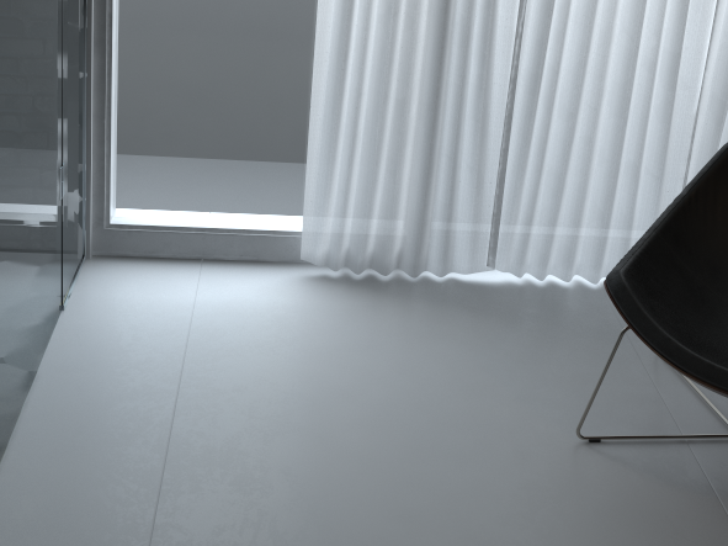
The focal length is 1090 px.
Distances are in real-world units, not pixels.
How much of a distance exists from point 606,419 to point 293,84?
4.51 ft

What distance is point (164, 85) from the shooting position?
335 cm

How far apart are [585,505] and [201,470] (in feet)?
2.90

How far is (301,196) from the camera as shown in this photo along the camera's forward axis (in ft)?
11.6

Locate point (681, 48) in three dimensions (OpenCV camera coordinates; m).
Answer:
(0.97, -0.68, 3.22)

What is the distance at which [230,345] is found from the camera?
311cm

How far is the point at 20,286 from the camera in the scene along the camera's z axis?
2626 mm

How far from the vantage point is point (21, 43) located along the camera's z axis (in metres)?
2.41

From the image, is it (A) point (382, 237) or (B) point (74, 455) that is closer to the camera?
(B) point (74, 455)

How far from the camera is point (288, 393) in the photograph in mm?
2914

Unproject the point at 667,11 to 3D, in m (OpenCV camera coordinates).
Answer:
(0.94, -0.80, 3.24)

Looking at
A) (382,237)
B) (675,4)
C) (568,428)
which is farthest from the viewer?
(382,237)

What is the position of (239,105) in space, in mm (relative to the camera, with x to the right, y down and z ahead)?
(-389, -521, 3393)

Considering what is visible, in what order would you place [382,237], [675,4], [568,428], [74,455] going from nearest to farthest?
[74,455] < [568,428] < [675,4] < [382,237]

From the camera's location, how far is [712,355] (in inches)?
103

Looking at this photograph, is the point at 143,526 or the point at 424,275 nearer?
the point at 143,526

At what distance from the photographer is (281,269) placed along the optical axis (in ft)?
11.6

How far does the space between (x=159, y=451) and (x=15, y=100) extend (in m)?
0.87

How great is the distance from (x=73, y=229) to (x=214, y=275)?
46 cm

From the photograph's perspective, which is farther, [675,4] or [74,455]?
[675,4]

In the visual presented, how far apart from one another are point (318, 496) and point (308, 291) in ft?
3.19

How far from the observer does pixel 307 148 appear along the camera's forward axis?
3471mm

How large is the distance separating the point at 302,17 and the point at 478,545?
5.41ft
